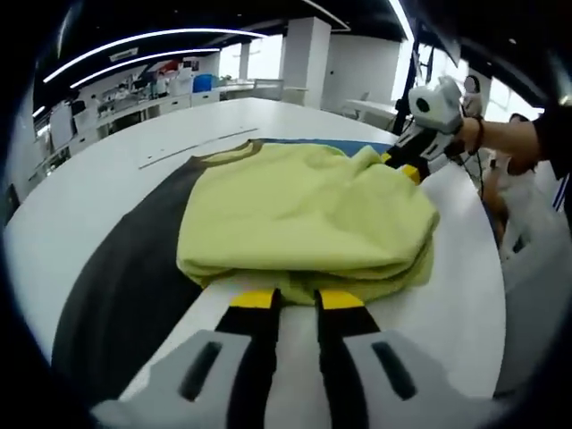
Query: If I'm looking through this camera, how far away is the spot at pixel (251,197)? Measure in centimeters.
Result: approximately 18.7cm
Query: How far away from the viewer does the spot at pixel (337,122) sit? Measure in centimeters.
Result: approximately 58.4cm
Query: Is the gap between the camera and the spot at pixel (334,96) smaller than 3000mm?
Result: no
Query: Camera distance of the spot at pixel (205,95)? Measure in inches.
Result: approximately 71.2in
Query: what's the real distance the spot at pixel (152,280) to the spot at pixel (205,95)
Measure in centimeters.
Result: approximately 245.2cm
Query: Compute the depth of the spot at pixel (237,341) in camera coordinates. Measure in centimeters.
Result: approximately 5.7cm
